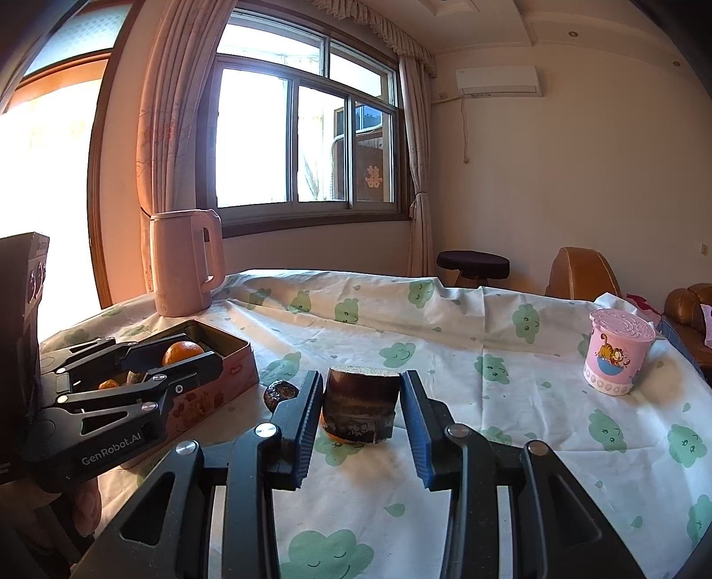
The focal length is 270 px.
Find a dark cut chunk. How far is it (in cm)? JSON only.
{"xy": [360, 409], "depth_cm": 10.4}
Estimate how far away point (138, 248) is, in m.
0.862
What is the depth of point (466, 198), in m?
2.247
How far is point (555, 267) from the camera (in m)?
1.444
